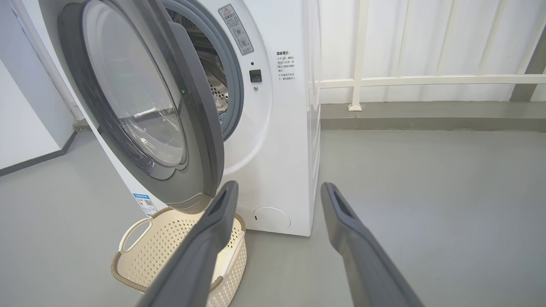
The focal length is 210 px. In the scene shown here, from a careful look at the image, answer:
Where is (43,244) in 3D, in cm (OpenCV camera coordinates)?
(-79.8, 31.7, 67.5)

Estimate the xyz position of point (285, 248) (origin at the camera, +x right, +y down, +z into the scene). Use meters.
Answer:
(0.031, 0.260, 0.564)

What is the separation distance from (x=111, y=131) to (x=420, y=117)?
4.120ft

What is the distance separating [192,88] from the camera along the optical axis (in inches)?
8.58

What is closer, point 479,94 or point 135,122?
point 135,122

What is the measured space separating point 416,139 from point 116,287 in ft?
4.149

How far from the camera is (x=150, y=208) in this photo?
0.682 metres

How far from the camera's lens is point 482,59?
91.8 cm

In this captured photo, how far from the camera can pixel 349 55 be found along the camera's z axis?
1.026 meters

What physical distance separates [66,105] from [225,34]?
166.6 cm

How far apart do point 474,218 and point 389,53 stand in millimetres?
810

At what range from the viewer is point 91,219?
0.760 meters

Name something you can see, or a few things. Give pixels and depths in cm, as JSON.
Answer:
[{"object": "white railing", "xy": [426, 79], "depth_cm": 101.3}, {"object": "door", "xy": [201, 127], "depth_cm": 24.1}, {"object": "basket", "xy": [170, 238], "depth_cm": 59.2}, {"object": "round cap", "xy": [271, 218], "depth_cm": 55.7}]

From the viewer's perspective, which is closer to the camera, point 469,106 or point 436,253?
point 436,253

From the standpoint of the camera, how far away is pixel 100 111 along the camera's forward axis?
1.535 ft

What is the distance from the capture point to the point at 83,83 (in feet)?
1.415

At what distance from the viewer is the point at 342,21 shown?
96.1cm

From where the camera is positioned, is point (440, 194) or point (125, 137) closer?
point (125, 137)
